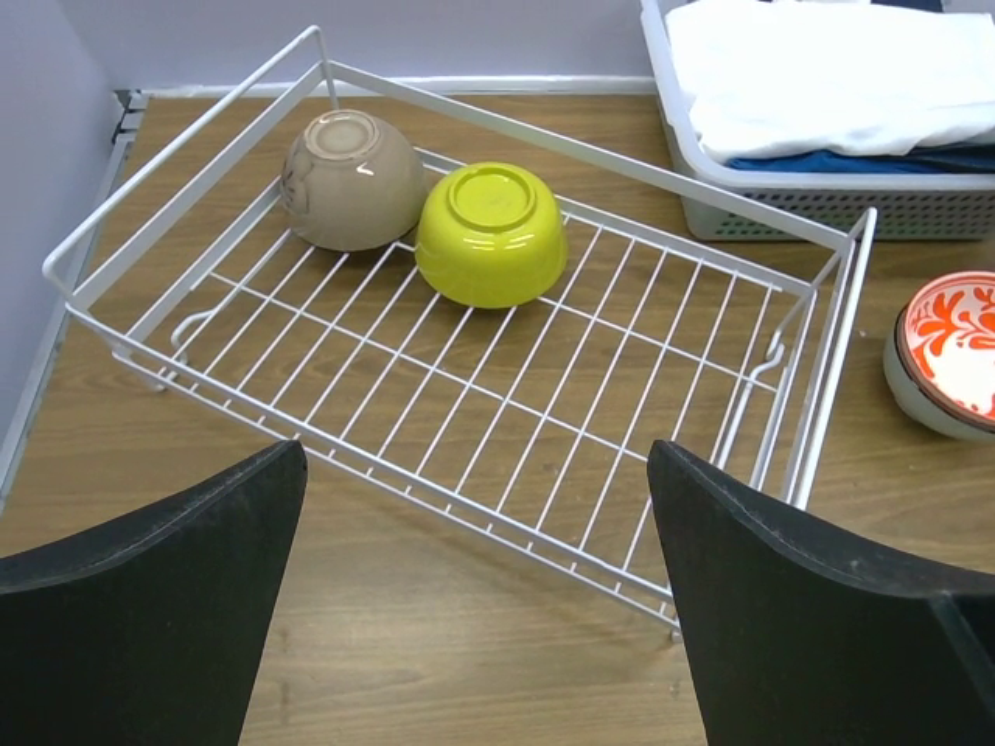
Query: Would a person carrying the upturned taupe bowl seen at (353, 182) over to the red-patterned bowl seen at (952, 350) have to move it toward the right or the left side of the photo?
[A] left
[B] right
Result: [B]
Query: Horizontally in the photo, is the path from the upturned lime-yellow bowl seen at (493, 233) to the red-patterned bowl seen at (952, 350) to the right or to the left?
[A] left
[B] right
Result: [B]
Query: Would the gripper's fingertips pass the red-patterned bowl seen at (952, 350) on a forward move of 0.11 m?
[A] No
[B] Yes
Result: [A]
Query: The upturned taupe bowl seen at (353, 182) doesn't move. Which direction in the frame, up or down, does the red-patterned bowl seen at (952, 350) have to travel to reach it?
[A] down
[B] up
Result: [B]
